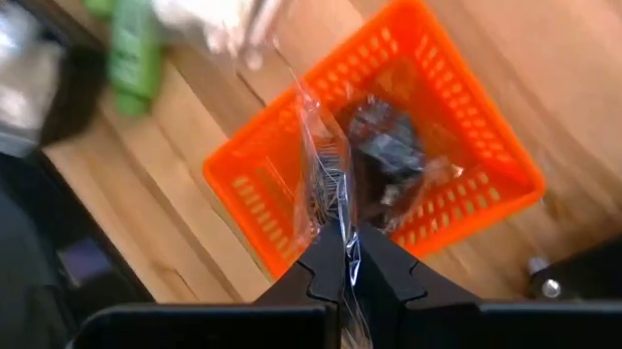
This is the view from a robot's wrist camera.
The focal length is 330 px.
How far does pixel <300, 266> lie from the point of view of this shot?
roughly 72 mm
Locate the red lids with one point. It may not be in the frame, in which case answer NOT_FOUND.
NOT_FOUND
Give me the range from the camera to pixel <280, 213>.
roughly 212 mm
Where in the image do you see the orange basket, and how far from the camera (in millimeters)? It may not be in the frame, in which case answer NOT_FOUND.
<476, 153>, 179 mm
